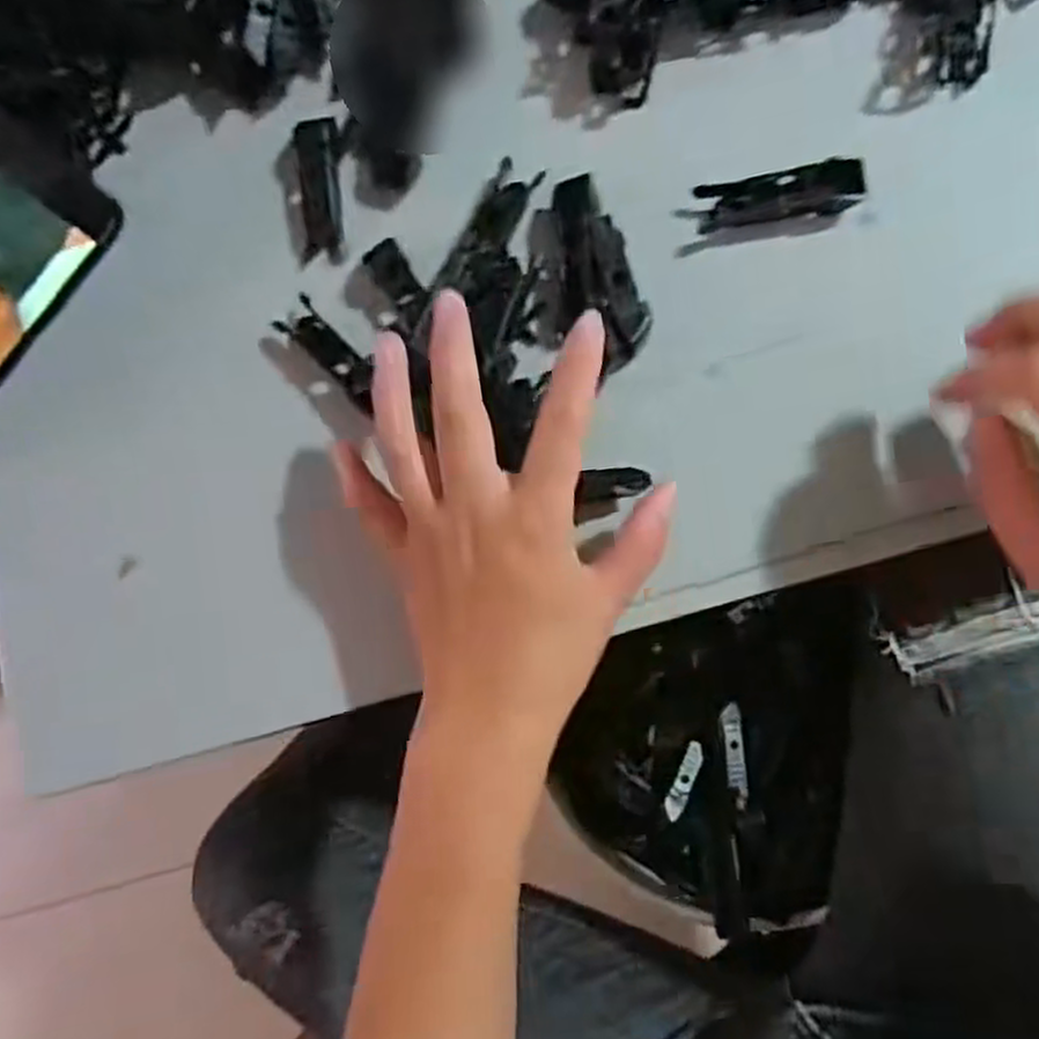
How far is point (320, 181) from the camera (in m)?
0.389
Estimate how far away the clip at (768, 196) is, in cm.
36.3
